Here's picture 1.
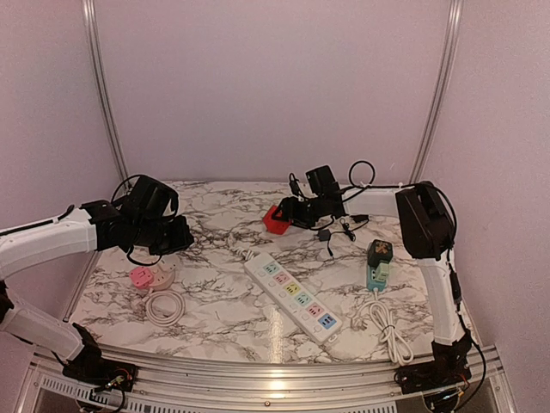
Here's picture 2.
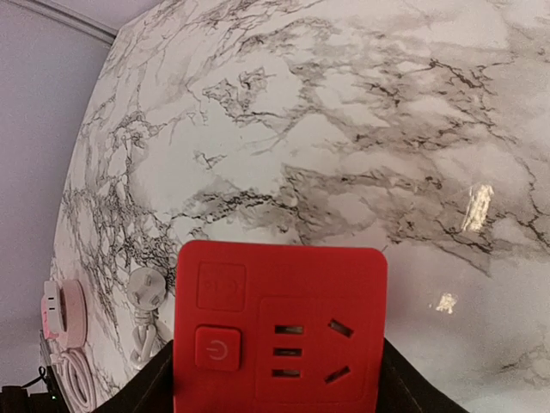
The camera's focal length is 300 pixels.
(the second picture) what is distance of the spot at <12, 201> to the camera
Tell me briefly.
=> 46.5 centimetres.
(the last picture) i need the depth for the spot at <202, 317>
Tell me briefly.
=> It's 7.5 centimetres away.
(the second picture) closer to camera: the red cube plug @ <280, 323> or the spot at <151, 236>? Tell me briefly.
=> The red cube plug @ <280, 323> is closer to the camera.
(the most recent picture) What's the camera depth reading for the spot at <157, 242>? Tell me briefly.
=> The spot at <157, 242> sits about 23.3 centimetres away.
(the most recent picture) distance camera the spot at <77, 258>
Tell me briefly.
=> About 37.2 centimetres from the camera.
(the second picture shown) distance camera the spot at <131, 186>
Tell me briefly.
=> Roughly 28.0 centimetres from the viewpoint.
